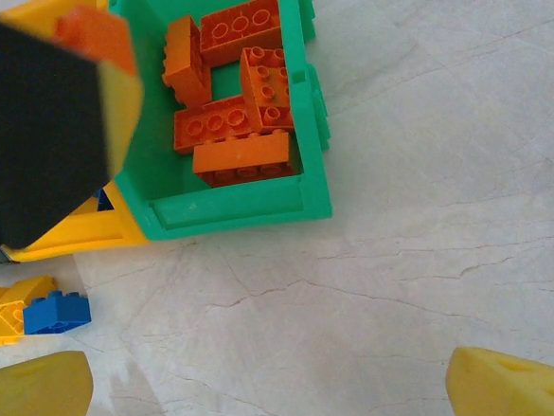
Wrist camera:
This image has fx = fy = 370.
Prompt: Before grasping, in my camera's picture, do I need to go up or down to point straight at the orange lego located at [187, 75]?
Response: Go up.

Prompt: Should the jaws be shifted right to match up with the blue lego located at [59, 313]? Write 1 for yes and 0 for no.
Response: 0

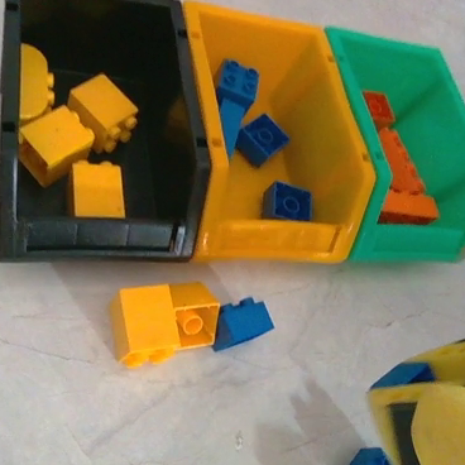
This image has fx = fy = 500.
Prompt: Should the jaws be shifted right to match up with the green open-topped plastic bin located at [436, 129]? Write 1 for yes and 0 for no.
Response: 1

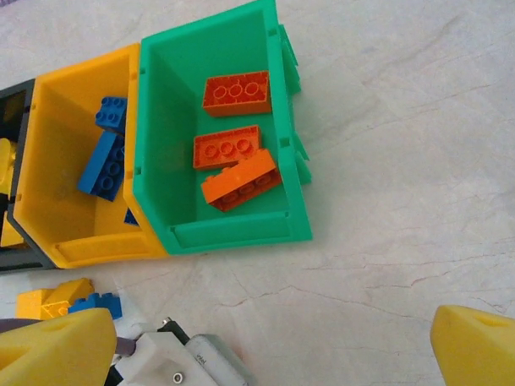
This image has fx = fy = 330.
Prompt: Should the jaws be shifted right to match up with the orange lego located at [232, 95]? Write 1 for yes and 0 for no.
Response: 0

